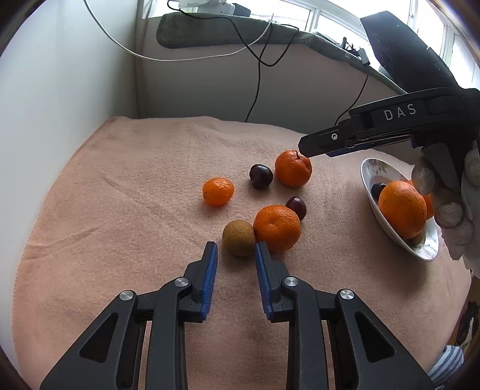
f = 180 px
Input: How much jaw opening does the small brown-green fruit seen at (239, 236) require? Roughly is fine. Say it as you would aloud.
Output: Two centimetres.
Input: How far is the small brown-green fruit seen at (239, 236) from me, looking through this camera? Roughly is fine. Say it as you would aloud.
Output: Thirteen centimetres.
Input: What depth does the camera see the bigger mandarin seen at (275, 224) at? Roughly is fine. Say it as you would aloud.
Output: Thirteen centimetres.
